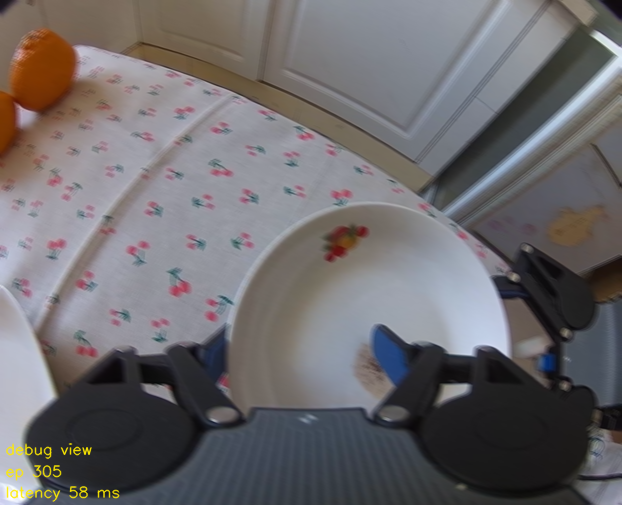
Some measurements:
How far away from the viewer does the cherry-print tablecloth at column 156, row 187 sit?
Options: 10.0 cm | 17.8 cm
17.8 cm
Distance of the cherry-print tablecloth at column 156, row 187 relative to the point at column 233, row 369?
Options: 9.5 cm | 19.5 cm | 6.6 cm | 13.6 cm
13.6 cm
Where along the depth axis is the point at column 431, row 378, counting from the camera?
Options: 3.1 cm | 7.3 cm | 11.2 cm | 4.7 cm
7.3 cm
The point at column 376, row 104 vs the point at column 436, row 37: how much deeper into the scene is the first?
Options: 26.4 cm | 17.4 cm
26.4 cm
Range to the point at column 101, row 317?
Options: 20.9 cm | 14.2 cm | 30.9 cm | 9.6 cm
14.2 cm
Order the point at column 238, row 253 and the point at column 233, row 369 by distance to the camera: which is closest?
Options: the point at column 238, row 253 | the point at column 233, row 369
the point at column 233, row 369
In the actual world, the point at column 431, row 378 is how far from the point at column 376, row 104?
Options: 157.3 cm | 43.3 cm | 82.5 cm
82.5 cm
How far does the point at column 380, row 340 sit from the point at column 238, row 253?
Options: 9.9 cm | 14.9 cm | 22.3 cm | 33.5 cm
9.9 cm
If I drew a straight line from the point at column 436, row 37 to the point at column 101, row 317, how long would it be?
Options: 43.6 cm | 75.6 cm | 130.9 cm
75.6 cm
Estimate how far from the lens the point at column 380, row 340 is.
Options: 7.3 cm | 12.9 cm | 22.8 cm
12.9 cm
